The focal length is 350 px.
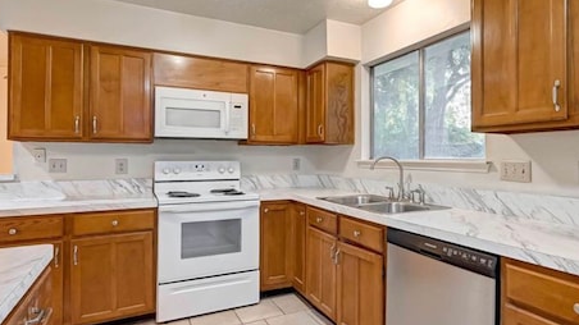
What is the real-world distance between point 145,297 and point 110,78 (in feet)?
5.56

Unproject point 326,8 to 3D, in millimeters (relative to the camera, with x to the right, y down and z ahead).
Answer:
(309, -1266, 2876)

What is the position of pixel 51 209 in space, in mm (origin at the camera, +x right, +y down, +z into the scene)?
(-1524, 304, 2336)

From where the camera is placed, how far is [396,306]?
5.93 ft

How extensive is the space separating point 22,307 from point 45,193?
2.26 m

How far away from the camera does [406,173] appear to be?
2.62m

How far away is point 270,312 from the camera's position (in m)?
2.74

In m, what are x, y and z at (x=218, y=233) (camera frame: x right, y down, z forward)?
(-0.56, 0.57, 2.81)

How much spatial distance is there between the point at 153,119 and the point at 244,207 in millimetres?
1041

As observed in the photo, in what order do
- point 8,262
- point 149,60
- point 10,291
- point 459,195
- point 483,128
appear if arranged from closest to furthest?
1. point 10,291
2. point 8,262
3. point 483,128
4. point 459,195
5. point 149,60

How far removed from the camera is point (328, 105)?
3.22m

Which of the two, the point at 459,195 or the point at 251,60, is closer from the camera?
the point at 459,195

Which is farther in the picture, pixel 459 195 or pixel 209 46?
pixel 209 46

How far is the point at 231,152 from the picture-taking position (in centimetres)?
350

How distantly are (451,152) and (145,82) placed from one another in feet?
7.98

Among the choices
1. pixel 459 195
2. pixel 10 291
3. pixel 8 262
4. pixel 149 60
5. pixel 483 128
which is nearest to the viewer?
pixel 10 291

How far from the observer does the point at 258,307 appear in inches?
112

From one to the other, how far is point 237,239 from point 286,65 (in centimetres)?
172

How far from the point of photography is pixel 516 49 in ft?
5.06

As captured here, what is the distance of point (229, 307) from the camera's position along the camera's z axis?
2.78 meters

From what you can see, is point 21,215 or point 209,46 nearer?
point 21,215

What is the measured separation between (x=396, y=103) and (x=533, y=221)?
154 centimetres

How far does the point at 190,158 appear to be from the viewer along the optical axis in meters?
3.33
